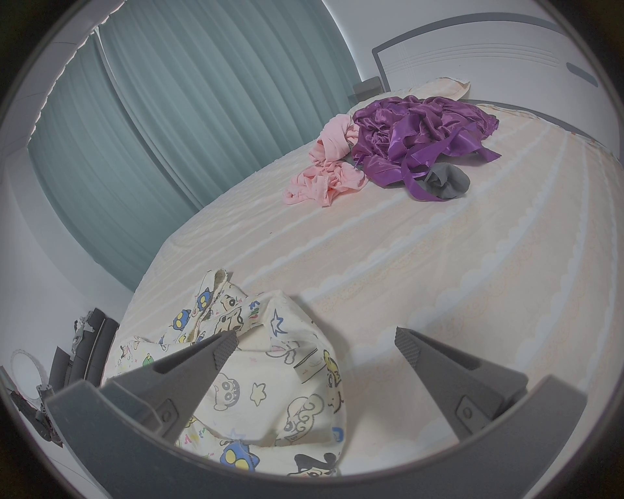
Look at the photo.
1. the camera and the surface at (235, 380) less than 7 centimetres apart?
a) Yes b) No
b)
2. Report the depth value at the surface at (335, 94).
a) 170.7 centimetres b) 71.7 centimetres c) 110.7 centimetres
c)
3. Find the distance between the surface at (335, 94) and the surface at (379, 269).
a) 164.1 centimetres b) 84.5 centimetres
a)
4. Depth estimate for the surface at (379, 269), please.
a) 32.8 centimetres b) 4.0 centimetres c) 8.1 centimetres d) 16.3 centimetres
d)
5. What is the depth value of the surface at (380, 168)?
a) 12.7 centimetres b) 25.0 centimetres c) 6.4 centimetres d) 3.3 centimetres
b)
6. Is the surface at (362, 171) nearer the camera than the surface at (293, 160), or is it the reverse?
a) the surface at (293, 160) b) the surface at (362, 171)
b)
7. Range to the surface at (463, 208)?
a) 15.8 centimetres b) 72.9 centimetres c) 156.5 centimetres d) 34.0 centimetres
a)
8. Can you measure the surface at (235, 380) to the surface at (380, 168)?
a) 21.4 centimetres b) 35.1 centimetres
b)
